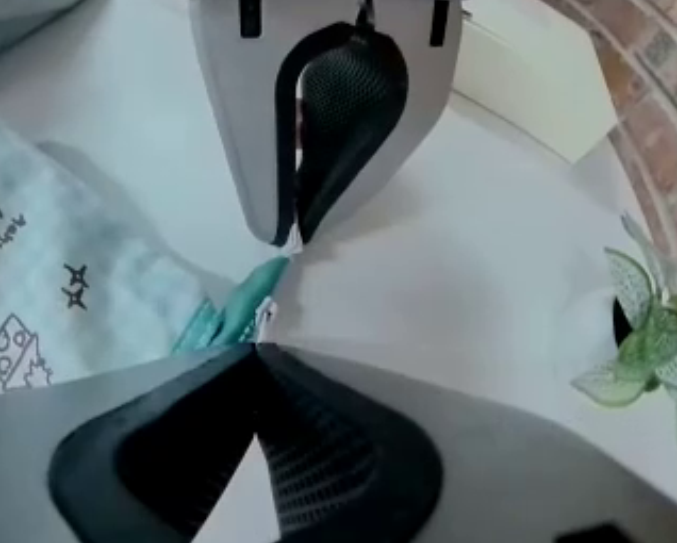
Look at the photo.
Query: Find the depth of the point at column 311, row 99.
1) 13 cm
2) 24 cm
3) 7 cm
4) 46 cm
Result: 1
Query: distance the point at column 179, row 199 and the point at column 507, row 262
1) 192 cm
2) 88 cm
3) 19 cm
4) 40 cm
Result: 3
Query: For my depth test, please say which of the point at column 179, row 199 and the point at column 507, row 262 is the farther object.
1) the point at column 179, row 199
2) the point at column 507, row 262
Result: 2
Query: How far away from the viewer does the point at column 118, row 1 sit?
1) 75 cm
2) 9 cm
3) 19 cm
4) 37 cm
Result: 3
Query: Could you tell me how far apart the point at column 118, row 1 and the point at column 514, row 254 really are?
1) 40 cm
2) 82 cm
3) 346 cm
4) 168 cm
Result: 1
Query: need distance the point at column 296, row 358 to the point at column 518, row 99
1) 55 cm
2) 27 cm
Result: 2
